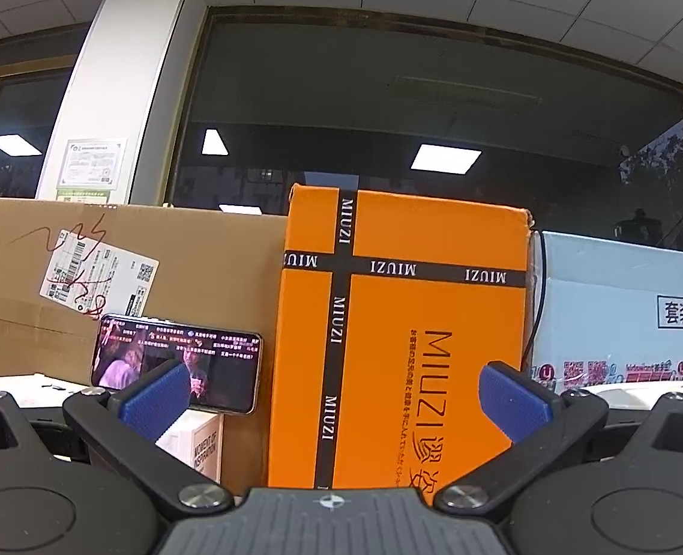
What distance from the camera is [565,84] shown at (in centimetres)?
236.4

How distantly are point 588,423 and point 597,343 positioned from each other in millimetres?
365

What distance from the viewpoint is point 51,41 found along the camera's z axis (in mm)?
2199

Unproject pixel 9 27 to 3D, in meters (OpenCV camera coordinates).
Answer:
(-2.269, -1.675, 2.081)

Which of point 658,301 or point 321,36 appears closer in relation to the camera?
point 658,301

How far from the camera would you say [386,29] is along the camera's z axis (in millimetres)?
2273

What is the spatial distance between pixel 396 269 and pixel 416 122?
7.621 ft

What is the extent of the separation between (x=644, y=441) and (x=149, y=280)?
42.8cm

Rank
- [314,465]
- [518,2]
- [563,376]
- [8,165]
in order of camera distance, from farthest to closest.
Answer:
[8,165], [518,2], [563,376], [314,465]

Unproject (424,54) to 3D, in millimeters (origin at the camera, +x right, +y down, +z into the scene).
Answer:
(483, -1269, 2330)

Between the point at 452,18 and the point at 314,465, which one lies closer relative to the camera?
the point at 314,465

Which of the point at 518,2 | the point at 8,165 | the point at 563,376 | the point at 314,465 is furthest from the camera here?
the point at 8,165

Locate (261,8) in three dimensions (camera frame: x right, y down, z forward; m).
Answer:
(-0.454, -1.526, 2.211)

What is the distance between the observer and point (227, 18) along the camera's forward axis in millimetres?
2233

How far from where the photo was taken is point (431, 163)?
262.3 cm

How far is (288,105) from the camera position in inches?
91.95

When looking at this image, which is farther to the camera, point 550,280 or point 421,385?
point 550,280

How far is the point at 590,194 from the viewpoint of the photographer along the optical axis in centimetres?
266.2

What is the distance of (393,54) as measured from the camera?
233.3cm

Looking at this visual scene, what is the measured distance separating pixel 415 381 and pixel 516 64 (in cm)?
260.2

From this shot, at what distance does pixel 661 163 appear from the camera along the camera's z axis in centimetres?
247.0

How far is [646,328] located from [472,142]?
2.402 m

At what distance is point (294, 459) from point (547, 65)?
2788 millimetres
